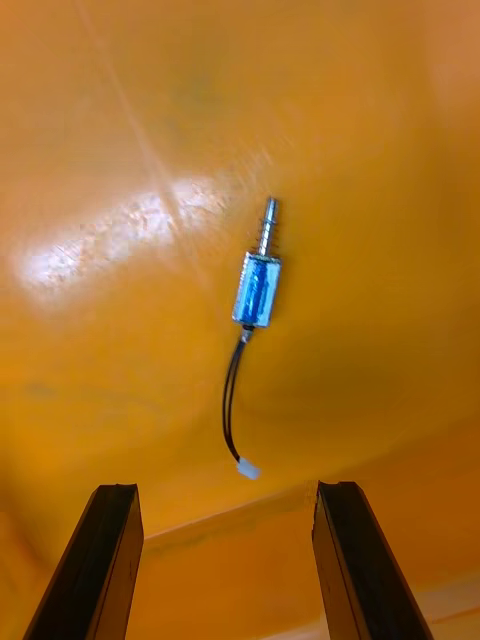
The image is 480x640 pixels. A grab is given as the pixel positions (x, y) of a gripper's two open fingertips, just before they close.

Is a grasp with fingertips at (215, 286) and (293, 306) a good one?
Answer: Yes

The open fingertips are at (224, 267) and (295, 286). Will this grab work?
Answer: Yes

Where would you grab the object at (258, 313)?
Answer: [[217, 262], [302, 281]]

